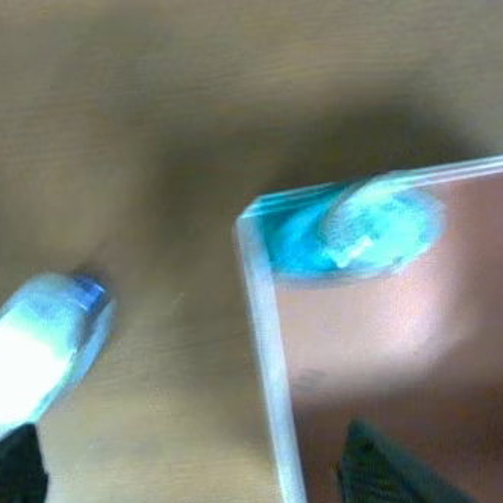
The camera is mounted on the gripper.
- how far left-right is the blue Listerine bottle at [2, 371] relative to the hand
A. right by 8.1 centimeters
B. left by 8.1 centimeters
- B
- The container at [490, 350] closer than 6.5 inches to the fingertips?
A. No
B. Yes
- A
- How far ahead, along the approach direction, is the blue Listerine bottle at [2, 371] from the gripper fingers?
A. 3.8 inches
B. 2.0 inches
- A
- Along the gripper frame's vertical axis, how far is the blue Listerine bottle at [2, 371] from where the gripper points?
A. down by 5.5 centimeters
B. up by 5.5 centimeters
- A
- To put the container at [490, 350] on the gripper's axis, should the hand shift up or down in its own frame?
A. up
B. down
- B
